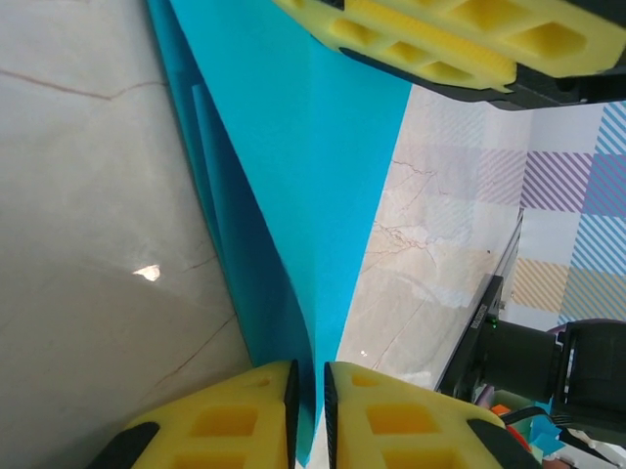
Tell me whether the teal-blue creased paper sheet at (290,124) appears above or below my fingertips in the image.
above
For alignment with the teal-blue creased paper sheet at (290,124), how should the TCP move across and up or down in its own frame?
left: 0.004 meters, up: 0.059 meters
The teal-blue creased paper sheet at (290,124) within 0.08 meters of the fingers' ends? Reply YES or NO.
YES
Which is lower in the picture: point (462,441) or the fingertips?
point (462,441)
